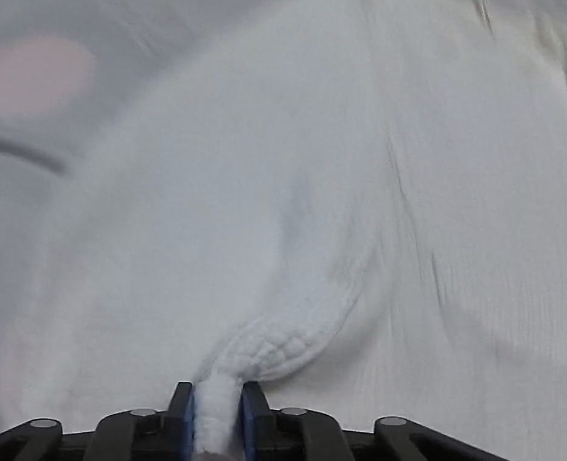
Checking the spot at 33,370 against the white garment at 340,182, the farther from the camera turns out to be the white garment at 340,182.
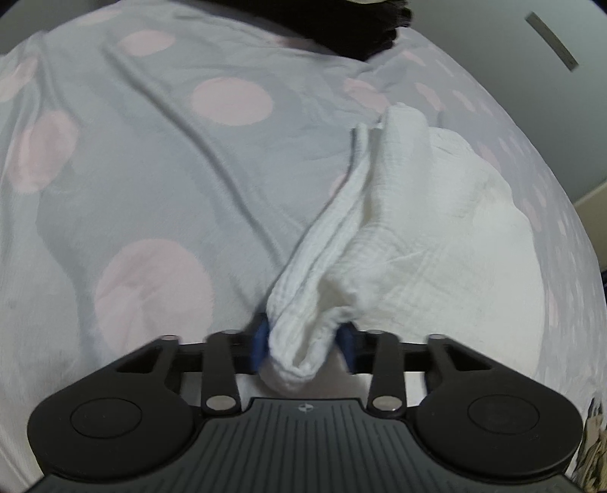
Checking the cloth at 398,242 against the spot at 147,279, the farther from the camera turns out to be the cloth at 398,242.
